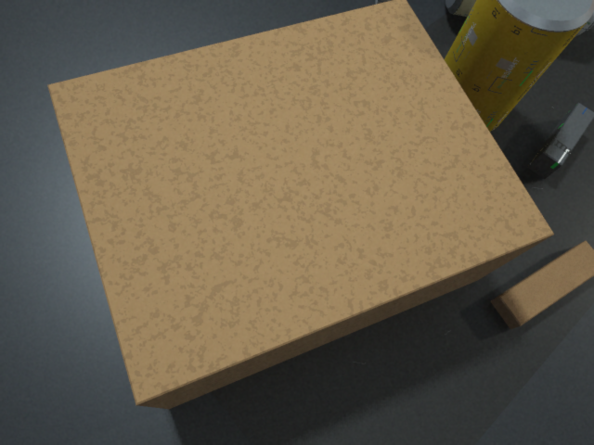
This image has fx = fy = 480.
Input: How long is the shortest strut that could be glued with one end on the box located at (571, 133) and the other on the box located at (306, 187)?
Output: 8.8 cm
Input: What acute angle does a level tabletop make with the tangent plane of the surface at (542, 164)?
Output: 90°
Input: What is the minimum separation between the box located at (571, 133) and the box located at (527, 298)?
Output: 5.8 cm
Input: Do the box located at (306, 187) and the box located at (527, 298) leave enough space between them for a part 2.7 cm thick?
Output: no
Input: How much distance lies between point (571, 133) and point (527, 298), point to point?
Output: 14.3 cm
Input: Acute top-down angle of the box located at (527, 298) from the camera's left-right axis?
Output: 31°
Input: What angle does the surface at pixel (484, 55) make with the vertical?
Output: 0°
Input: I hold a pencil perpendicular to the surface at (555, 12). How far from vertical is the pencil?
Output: 0°
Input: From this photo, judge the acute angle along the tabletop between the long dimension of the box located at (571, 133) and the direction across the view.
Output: 51°
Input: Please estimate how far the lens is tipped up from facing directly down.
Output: 23°
